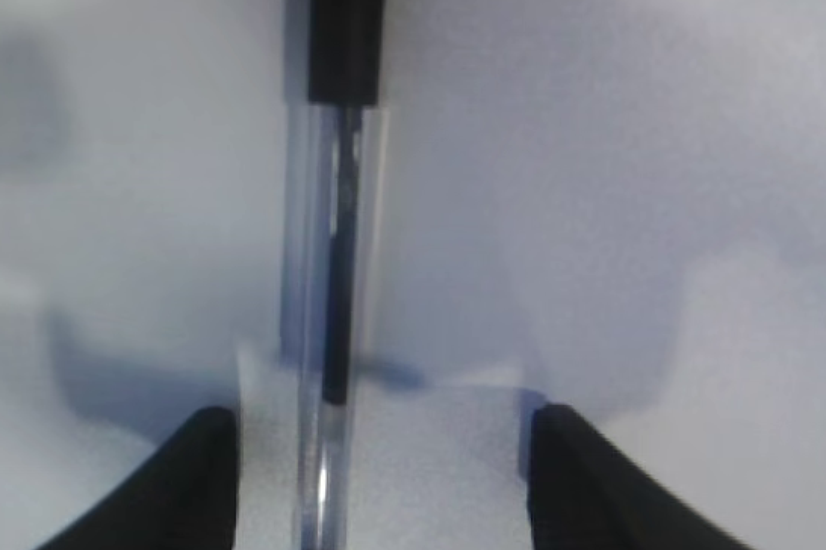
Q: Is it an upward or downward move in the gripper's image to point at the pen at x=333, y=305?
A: up
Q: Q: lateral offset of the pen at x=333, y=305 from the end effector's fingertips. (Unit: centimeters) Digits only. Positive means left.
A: +0.8
